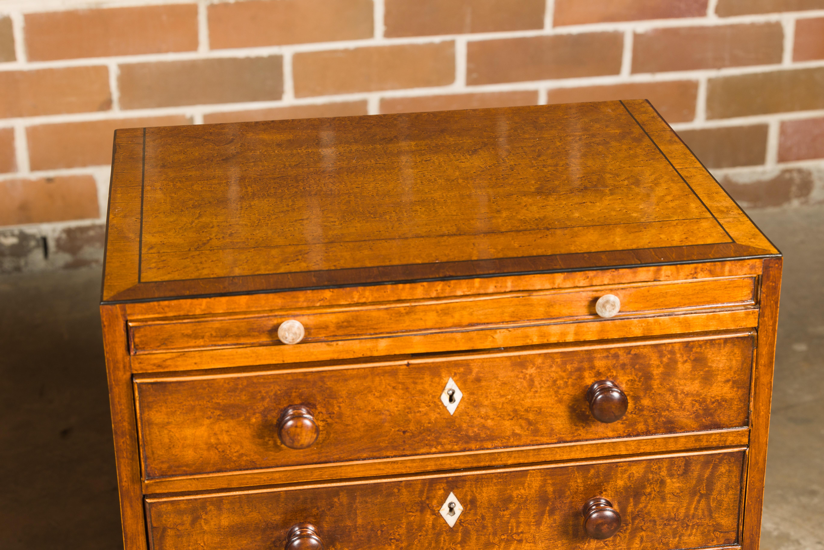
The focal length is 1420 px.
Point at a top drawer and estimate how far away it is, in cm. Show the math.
Pixel: (436, 316)
Endpoints: (129, 335), (752, 291)
Size in the image = sqrt((752 - 129)**2 + (335 - 291)**2) = 625 px
True size ~ 51.9 cm
Distance from the camera = focal length * true size / size in the image = 1420 * 51.9 / 625 = 117.9 cm
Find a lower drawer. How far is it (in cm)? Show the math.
Pixel: (427, 413)
Endpoints: (140, 428), (748, 378)
Size in the image = sqrt((748 - 140)**2 + (428 - 378)**2) = 610 px
True size ~ 52.0 cm
Distance from the camera = focal length * true size / size in the image = 1420 * 52.0 / 610 = 121.0 cm
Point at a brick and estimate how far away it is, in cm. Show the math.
Pixel: (111, 32)
Endpoints: (25, 37), (197, 26)
Size in the image = sqrt((197 - 25)**2 + (37 - 26)**2) = 172 px
True size ~ 23.3 cm
Distance from the camera = focal length * true size / size in the image = 1420 * 23.3 / 172 = 192.4 cm
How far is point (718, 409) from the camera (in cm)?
124.0
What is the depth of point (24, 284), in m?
2.046
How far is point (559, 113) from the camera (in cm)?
145.1
